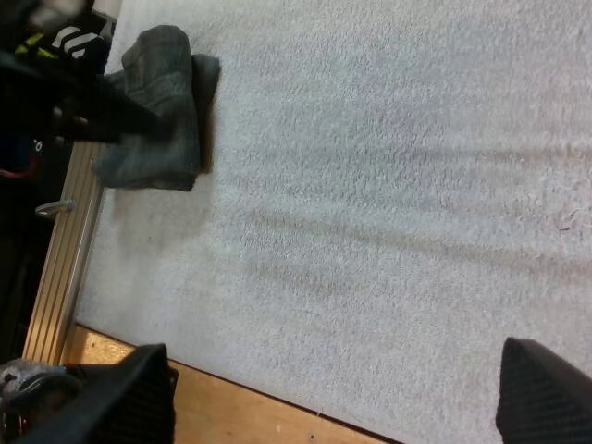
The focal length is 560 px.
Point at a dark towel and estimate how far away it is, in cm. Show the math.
Location: (171, 82)
Edge pixels: (141, 187), (174, 27)
Size in the image = sqrt((174 - 141)^2 + (187 - 27)^2) = 163 px
Actual size: about 17.2 cm
Depth = focal length * actual size / size in the image = 560 * 17.2 / 163 = 59.1 cm
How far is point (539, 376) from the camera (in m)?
0.093
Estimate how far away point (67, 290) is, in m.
0.696
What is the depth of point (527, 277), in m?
0.360
